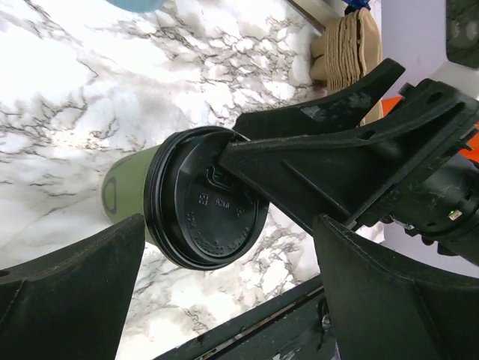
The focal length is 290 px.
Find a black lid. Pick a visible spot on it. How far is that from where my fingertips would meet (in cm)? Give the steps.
Where the fingertips would meet: pixel (228, 220), depth ≈ 14.9 cm
Black lid: pixel (205, 217), depth ≈ 16.3 cm
Forward = object depth − fingertip depth = 16.3 − 14.9 = 1.4 cm
Right of the fingertips ≈ -1.4 cm
Down from the fingertips ≈ 0.0 cm
Straight-line distance = √(forward² + right² + down²) = √(1.4² + (-1.4)² + 0.0²) = 2.0 cm
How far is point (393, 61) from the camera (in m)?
0.196
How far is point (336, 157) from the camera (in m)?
0.158
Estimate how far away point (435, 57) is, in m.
0.703
